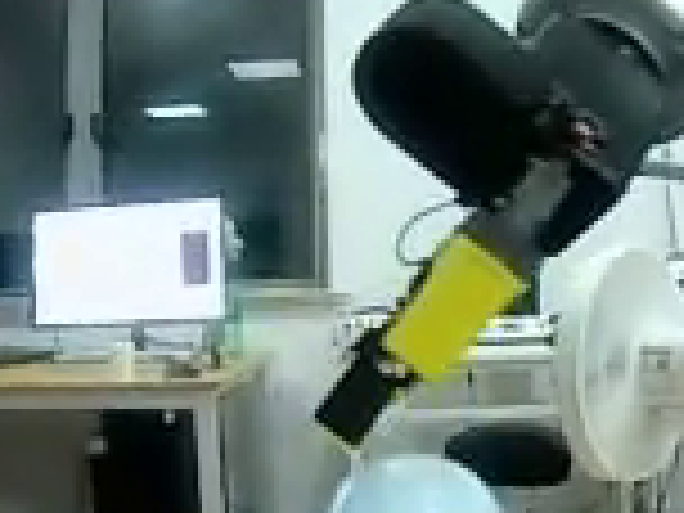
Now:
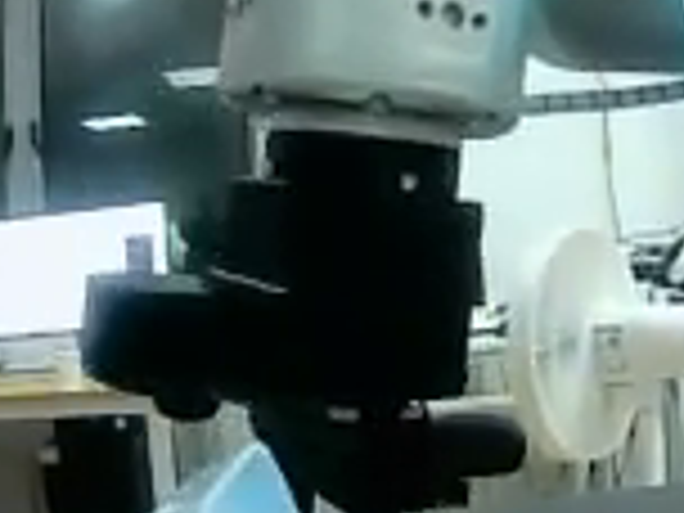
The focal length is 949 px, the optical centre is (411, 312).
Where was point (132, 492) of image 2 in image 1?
[178, 487]
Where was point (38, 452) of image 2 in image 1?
[86, 442]
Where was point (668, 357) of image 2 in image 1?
out of view
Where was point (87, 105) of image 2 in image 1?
[149, 95]
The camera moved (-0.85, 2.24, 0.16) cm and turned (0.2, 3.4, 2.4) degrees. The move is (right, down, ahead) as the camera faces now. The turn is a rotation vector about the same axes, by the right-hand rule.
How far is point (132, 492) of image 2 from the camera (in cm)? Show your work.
In image 1: (178, 487)
Lens distortion: too large to triangulate
Depth by eye ≈ 212.7 cm
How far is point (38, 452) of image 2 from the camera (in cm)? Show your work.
In image 1: (86, 442)
Lens distortion: too large to triangulate
Depth by eye ≈ 223.0 cm
